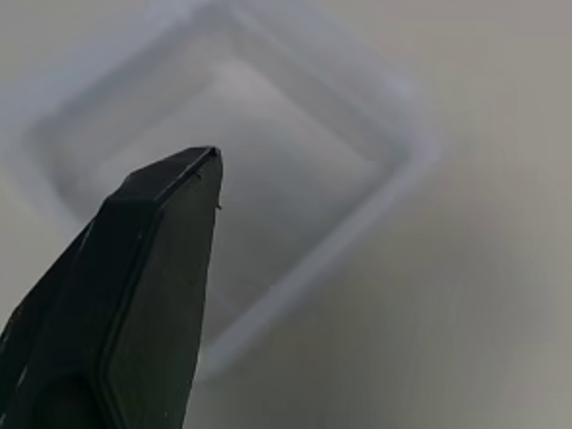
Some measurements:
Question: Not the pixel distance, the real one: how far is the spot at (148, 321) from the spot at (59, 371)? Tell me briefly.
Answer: Straight line: 1.5cm.

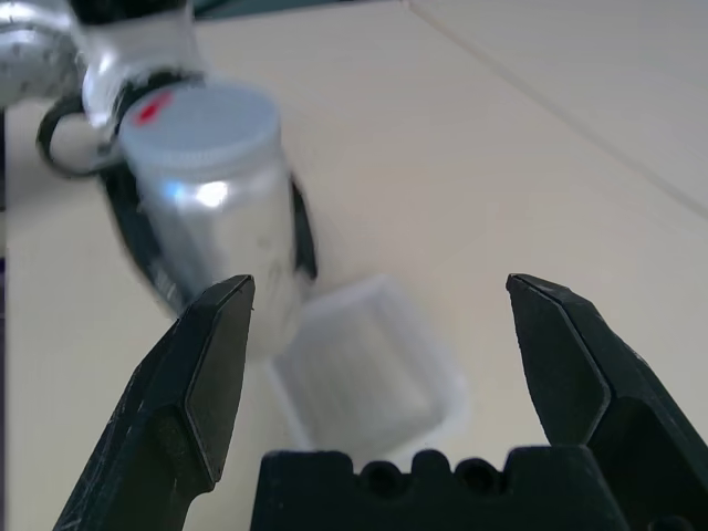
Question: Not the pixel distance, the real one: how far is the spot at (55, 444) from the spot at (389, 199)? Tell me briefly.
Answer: Straight line: 31.8cm.

